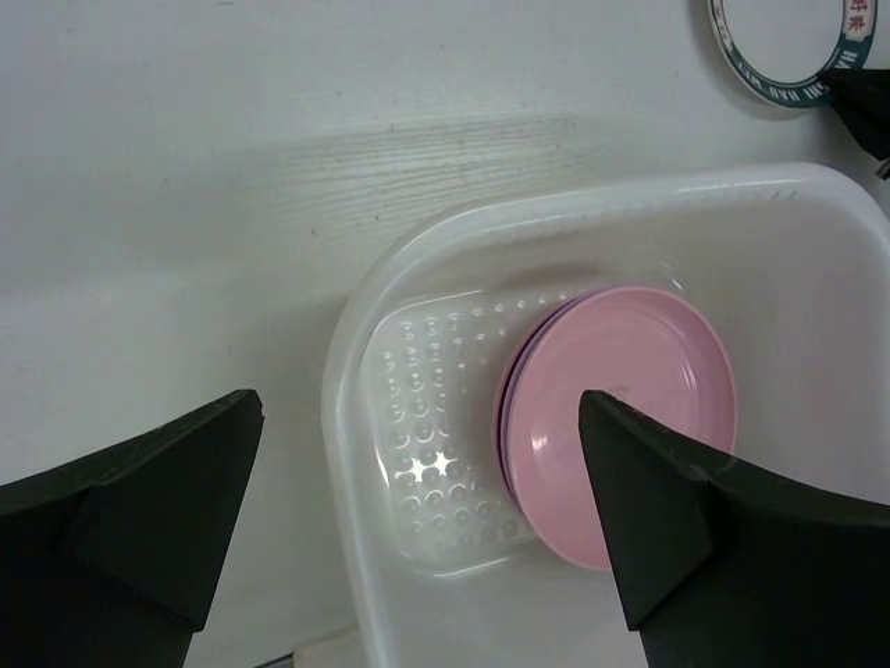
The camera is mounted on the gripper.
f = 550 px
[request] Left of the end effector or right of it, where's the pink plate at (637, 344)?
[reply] The answer is right.
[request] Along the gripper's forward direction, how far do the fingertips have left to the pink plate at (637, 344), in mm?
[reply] About 179 mm along the axis.
